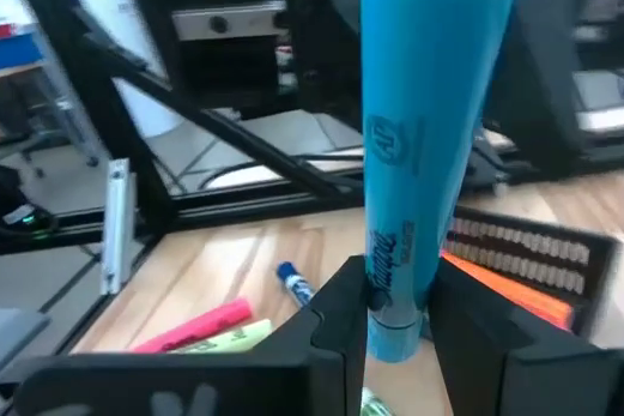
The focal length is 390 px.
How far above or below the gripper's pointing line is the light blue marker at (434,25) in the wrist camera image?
Estimate: 2.3 in up.
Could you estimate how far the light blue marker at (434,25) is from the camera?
That's 1.9 in.
